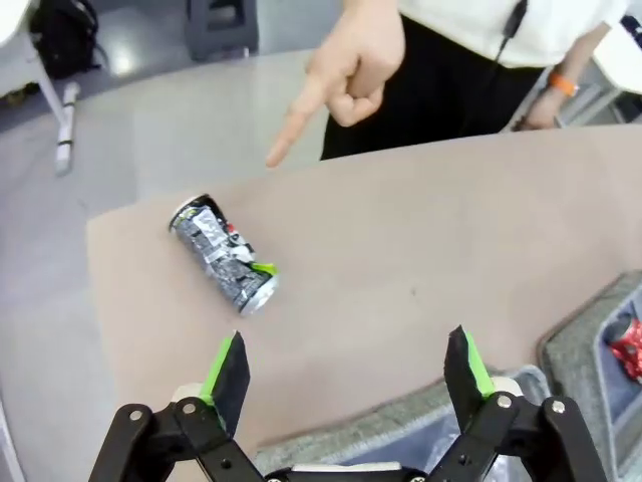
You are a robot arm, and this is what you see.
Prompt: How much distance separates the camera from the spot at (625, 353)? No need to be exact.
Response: about 379mm

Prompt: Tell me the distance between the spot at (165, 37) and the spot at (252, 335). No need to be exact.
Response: about 1889mm

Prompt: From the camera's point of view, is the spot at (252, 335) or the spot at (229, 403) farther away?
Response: the spot at (252, 335)

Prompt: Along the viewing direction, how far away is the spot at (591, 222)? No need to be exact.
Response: about 470mm

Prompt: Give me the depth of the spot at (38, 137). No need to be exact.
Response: about 1248mm

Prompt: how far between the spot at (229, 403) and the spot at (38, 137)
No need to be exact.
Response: about 1814mm

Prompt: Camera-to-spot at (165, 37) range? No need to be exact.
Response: about 1572mm

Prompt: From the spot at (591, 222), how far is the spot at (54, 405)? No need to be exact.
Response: about 1585mm

